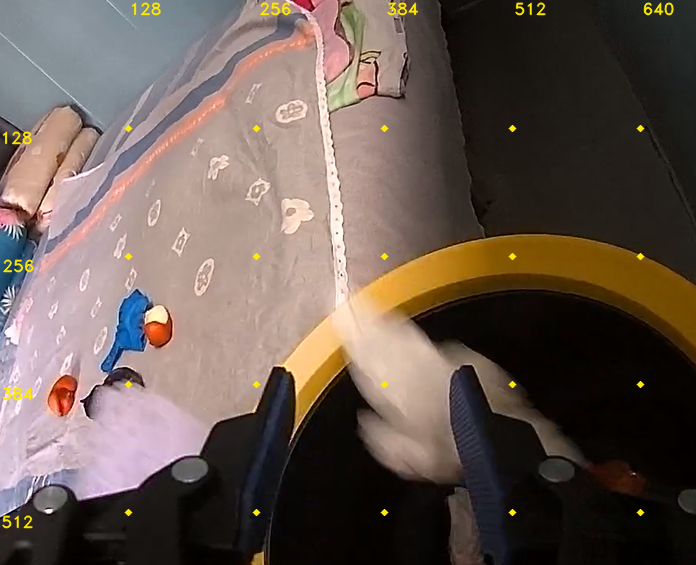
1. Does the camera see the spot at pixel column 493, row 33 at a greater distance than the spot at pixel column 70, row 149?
no
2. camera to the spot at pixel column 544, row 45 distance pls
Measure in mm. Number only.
1116
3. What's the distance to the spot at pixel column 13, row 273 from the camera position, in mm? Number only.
1596
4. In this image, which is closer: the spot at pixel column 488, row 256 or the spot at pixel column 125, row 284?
spot at pixel column 488, row 256
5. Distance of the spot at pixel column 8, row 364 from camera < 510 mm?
no
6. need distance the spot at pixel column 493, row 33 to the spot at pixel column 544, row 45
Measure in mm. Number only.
234
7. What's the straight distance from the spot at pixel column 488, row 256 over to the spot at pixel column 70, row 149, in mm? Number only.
2274
